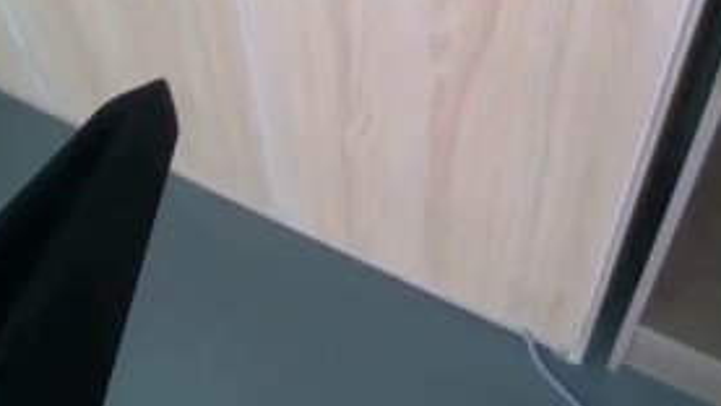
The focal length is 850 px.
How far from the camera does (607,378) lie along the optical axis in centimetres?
107.1

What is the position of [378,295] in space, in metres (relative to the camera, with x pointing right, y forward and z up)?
(0.027, 1.149, -0.124)

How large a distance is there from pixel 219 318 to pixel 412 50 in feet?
1.697

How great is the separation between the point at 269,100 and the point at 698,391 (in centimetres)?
62.5

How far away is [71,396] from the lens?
100 millimetres

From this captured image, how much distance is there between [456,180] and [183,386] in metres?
0.455

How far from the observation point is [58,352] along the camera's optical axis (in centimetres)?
9.7

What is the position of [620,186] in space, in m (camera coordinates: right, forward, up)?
(0.242, 0.777, 0.014)

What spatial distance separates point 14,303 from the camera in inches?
3.68

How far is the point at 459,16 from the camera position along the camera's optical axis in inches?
28.46

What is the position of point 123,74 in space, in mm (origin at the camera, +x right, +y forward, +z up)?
(-290, 1069, 158)

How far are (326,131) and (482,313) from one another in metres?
0.350

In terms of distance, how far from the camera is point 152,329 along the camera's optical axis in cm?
114.0

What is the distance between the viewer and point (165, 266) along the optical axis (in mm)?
1181

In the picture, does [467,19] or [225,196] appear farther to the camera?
[225,196]

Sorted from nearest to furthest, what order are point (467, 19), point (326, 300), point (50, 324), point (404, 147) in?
point (50, 324), point (467, 19), point (404, 147), point (326, 300)

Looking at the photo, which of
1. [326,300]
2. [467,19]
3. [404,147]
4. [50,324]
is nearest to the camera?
[50,324]

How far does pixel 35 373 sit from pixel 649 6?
1.992 ft

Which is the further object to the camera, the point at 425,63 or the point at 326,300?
the point at 326,300

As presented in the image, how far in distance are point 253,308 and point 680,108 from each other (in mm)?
627

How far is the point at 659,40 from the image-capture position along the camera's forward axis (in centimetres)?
63.9

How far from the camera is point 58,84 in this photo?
1.184 meters

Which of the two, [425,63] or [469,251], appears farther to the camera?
[469,251]
